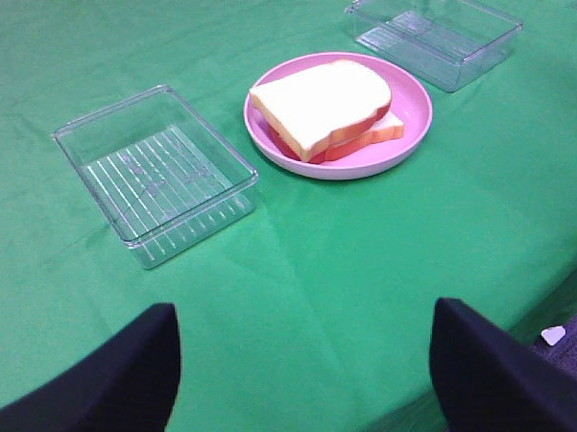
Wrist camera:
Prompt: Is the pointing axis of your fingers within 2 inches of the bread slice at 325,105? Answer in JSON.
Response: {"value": true}

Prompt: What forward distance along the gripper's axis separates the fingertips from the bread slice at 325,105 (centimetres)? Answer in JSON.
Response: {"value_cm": 41.9}

